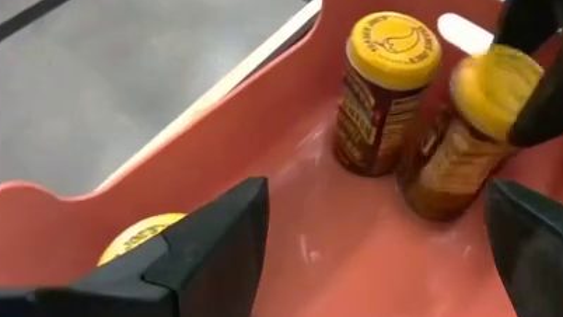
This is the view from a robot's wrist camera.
If I want the jaws centered on the yellow-capped jar @ (x=391, y=44) vertically in the wrist view, how far up or down do I go?
up: 11 millimetres
how far is the yellow-capped jar @ (x=391, y=44) in front of gripper along the direction its pointing
(A) 76 millimetres
(B) 142 millimetres
B
What left-right shift would put the TCP in line with the yellow-capped jar @ (x=391, y=44)?
right: 16 millimetres
